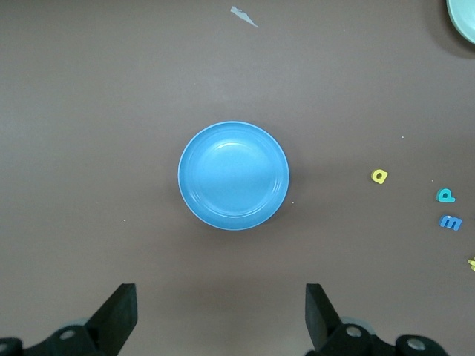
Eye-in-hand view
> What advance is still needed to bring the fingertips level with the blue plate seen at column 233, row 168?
37.2 cm
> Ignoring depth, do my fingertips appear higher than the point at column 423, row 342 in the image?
yes
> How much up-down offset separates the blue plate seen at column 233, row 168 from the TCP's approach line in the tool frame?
5.3 cm up
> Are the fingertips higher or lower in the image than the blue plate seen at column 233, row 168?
lower
